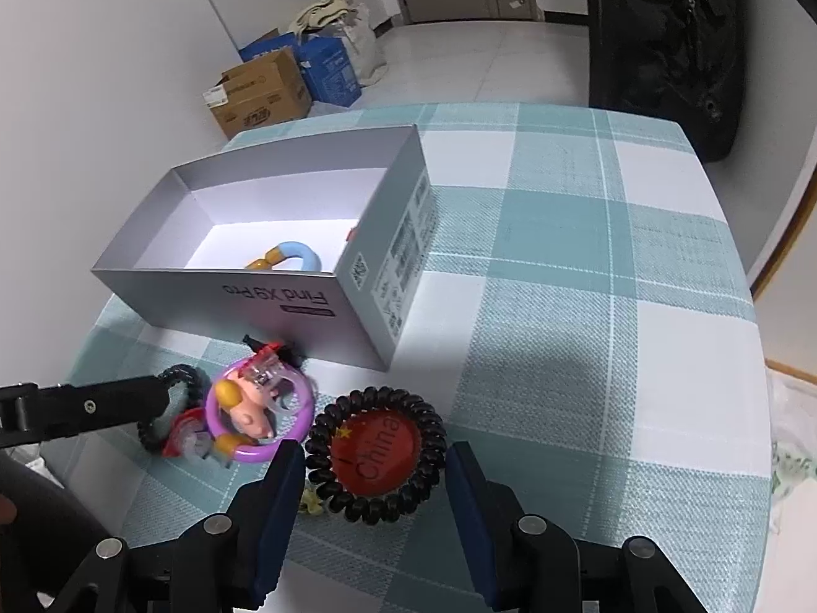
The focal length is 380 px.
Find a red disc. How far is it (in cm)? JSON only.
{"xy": [375, 447], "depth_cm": 13.3}
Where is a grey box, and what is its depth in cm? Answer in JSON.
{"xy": [351, 195], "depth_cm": 20.4}
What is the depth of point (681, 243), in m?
0.148
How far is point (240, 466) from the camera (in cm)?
16.0
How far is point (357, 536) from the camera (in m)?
0.132
